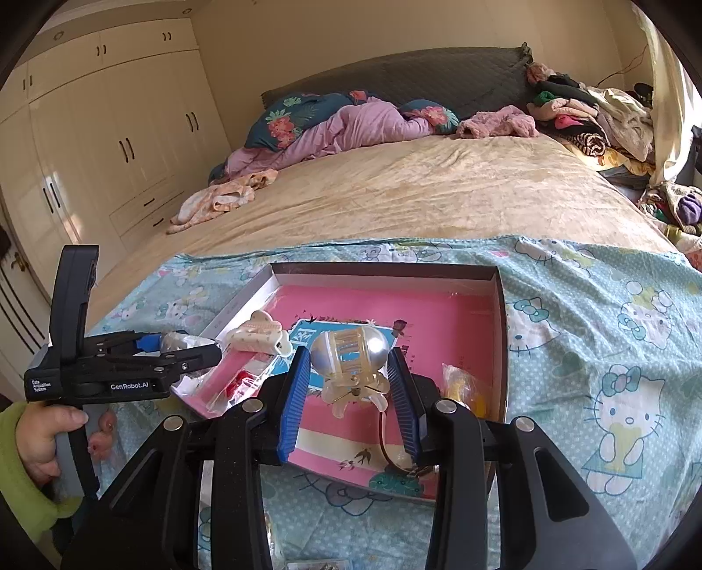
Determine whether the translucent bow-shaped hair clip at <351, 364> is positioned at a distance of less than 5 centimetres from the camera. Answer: No
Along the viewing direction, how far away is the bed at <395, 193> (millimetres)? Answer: 579
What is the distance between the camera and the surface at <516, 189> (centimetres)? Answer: 49.0
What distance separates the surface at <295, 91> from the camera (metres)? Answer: 1.751
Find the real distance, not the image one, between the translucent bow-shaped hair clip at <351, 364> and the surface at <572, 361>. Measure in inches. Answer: 7.8
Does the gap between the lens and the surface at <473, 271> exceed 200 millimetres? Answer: Yes
